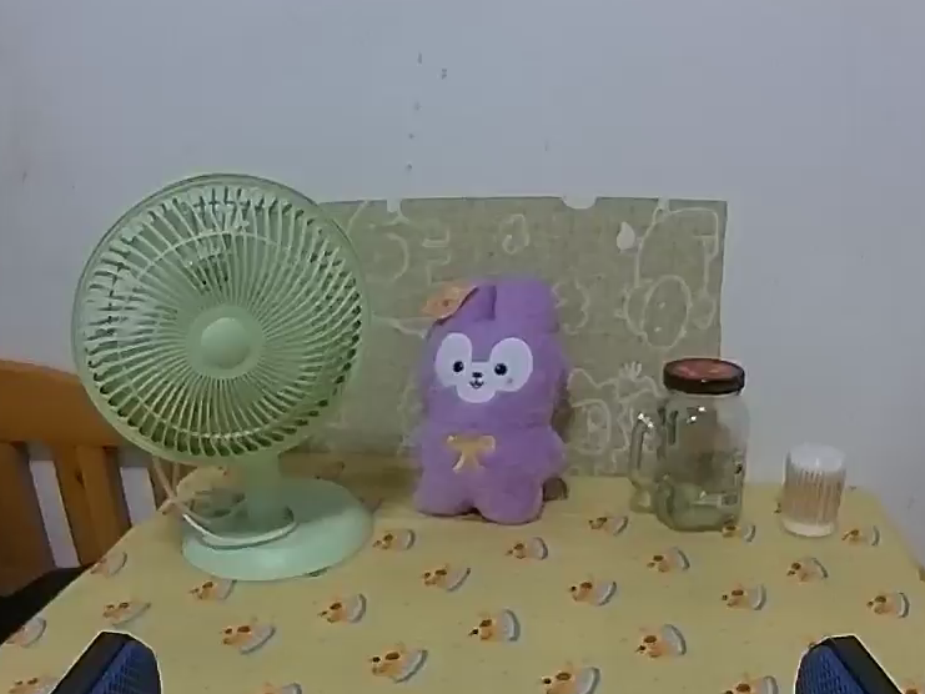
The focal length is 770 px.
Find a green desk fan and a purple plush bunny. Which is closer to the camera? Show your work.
Green desk fan: pixel (221, 296), depth ≈ 49.9 cm
Purple plush bunny: pixel (492, 375), depth ≈ 68.0 cm
Depths: 49.9 < 68.0
Answer: green desk fan
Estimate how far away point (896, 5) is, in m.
0.577
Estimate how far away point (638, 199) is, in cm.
68.9
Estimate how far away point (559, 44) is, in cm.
65.4
